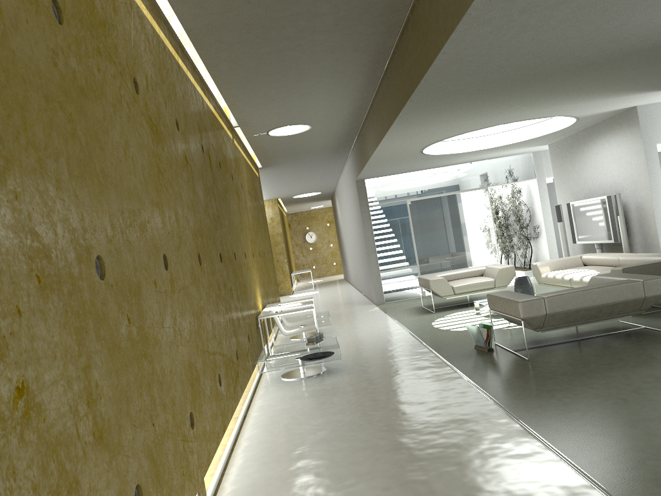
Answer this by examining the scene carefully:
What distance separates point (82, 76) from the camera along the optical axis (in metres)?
2.37

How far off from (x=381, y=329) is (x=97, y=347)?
706 centimetres

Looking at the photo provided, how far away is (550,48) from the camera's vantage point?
186 inches

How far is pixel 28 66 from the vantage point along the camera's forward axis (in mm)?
1865

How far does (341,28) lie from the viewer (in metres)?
5.13

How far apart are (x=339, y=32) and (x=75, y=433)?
438 cm

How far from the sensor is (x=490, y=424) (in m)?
3.93

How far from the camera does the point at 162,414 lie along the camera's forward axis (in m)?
2.68

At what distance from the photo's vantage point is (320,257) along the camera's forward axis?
2735 cm

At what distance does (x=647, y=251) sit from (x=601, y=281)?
3230 millimetres

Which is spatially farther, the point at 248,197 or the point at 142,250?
the point at 248,197

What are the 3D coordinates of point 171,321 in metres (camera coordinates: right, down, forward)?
(-0.87, 0.40, 3.12)

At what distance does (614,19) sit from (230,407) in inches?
162

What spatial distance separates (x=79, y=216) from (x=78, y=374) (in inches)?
22.9

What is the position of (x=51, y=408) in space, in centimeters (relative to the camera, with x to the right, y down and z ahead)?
(-80, 46, 165)

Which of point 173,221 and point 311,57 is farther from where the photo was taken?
point 311,57

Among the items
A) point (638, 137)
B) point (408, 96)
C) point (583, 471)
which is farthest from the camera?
point (638, 137)

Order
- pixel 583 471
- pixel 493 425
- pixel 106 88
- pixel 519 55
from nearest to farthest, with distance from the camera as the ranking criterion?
1. pixel 106 88
2. pixel 583 471
3. pixel 493 425
4. pixel 519 55

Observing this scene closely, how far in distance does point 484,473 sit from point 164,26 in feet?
12.5

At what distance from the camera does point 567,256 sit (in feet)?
36.2

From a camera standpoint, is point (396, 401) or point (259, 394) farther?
point (259, 394)

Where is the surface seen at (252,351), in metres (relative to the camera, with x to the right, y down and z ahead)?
(-0.86, 1.14, 6.30)

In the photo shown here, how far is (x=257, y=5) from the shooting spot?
4387mm
